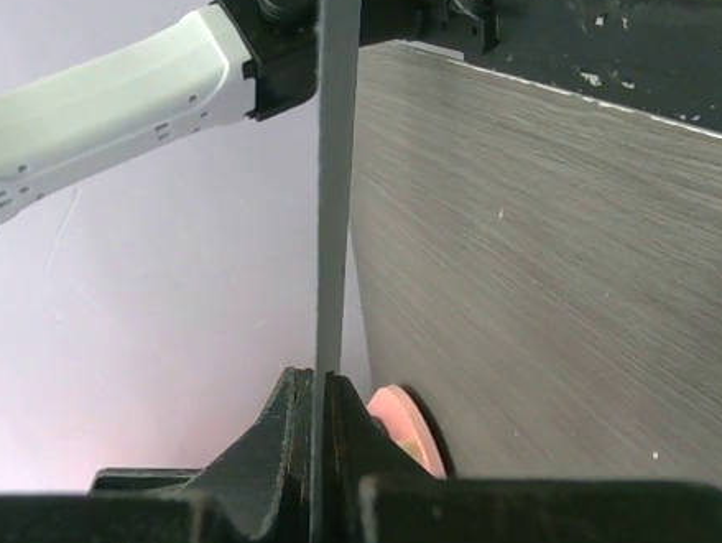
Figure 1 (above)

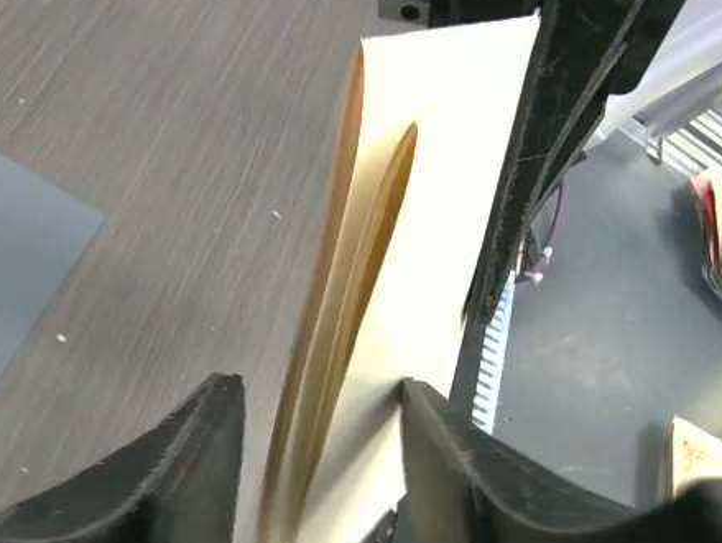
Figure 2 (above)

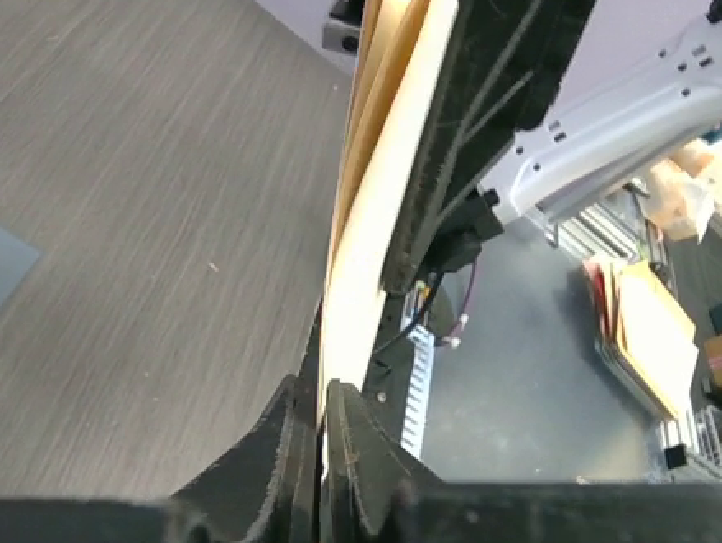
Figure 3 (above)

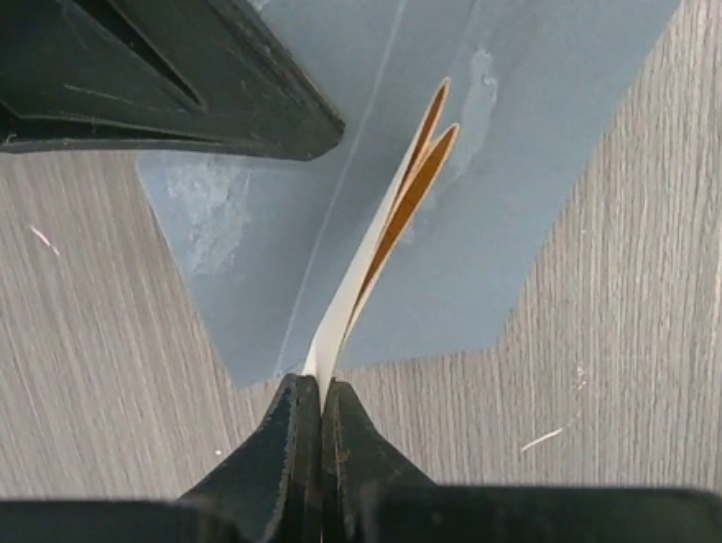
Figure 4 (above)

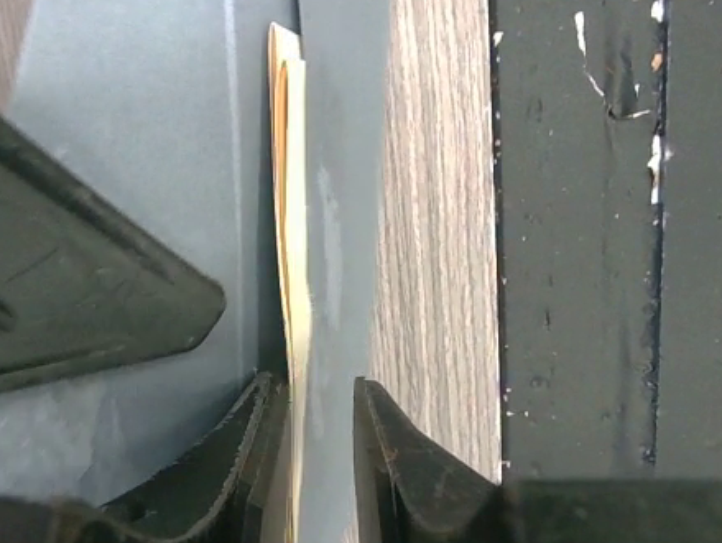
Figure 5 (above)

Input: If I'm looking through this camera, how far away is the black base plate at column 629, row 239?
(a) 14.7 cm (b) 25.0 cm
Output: b
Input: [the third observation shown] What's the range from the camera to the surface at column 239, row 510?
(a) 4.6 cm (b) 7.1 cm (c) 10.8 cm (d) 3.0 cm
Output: b
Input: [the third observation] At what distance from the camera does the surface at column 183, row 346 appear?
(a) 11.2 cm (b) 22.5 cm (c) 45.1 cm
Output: c
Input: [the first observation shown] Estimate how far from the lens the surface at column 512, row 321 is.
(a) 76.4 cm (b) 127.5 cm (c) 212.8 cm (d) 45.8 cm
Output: d
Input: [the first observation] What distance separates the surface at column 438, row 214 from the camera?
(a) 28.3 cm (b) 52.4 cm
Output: b
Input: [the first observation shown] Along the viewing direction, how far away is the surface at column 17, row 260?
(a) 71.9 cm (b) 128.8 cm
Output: a
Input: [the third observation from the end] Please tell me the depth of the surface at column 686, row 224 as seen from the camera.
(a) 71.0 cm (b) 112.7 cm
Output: b
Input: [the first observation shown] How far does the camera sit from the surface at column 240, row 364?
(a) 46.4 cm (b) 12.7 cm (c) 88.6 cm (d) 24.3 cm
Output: c
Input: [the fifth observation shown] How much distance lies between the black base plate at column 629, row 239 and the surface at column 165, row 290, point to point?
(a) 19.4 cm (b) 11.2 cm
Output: a
